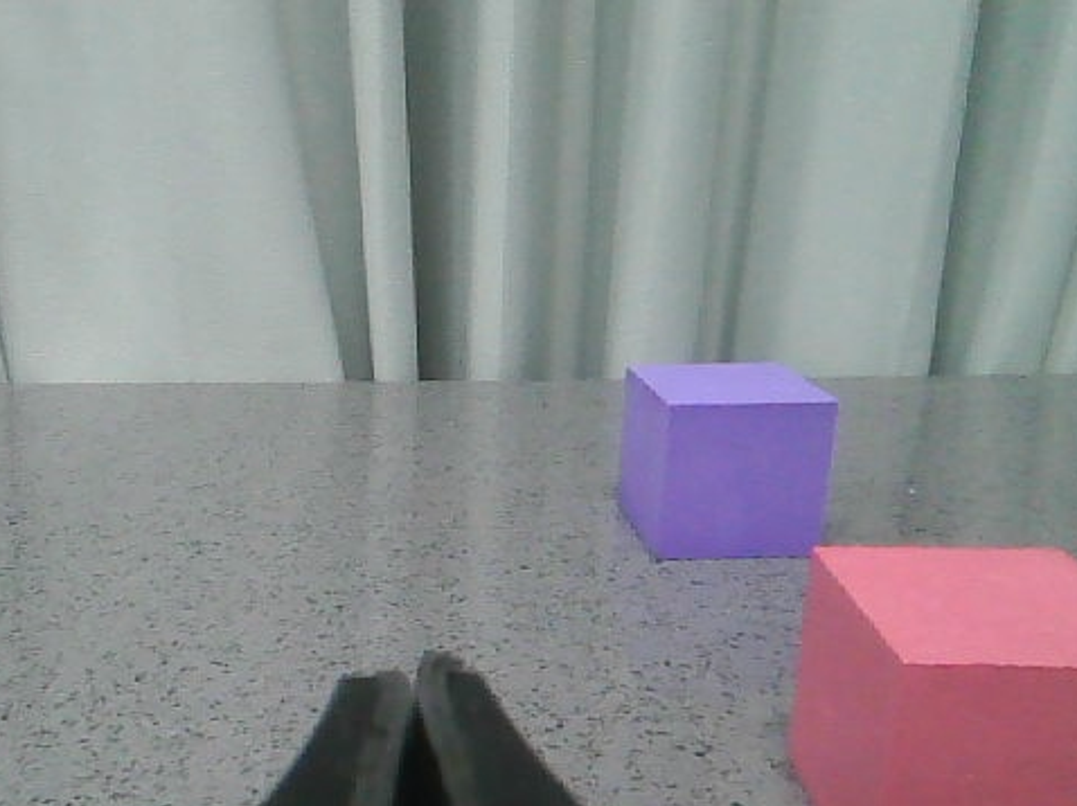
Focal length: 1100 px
**Set the gripper width for the purple cube @ x=728, y=444: how wide is it? Measure in centimetres. Reply in plain English.**
The purple cube @ x=728, y=444: about 8 cm.

**Report the depth value at the purple cube @ x=728, y=444. Measure in centimetres. Reply in plain English.**
It's 39 cm away.

**Range to the dusty pink-red foam cube @ x=958, y=721? Measure in centimetres. Reply in plain English.**
I'd estimate 22 cm.

